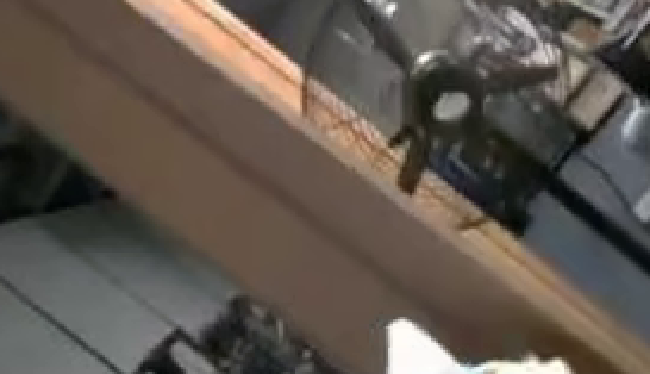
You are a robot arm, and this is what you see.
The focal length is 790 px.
From the viewpoint of this photo, the spot at pixel (520,339) is 1145 millimetres away.
Of the spot at pixel (272,282) and the spot at pixel (460,79), the lower depth value goes to the spot at pixel (460,79).
In this image, the depth of the spot at pixel (486,282) is roughly 1038 millimetres.
The camera is separated from the spot at pixel (1,358) by 5257 millimetres.
Relative to the camera, the spot at pixel (313,144) sits at a depth of 989 millimetres.
Relative to the camera, the spot at pixel (184,60) sits at a depth of 1045 millimetres.
The spot at pixel (1,358) lies at a distance from the spot at pixel (184,60) of about 4833 millimetres.
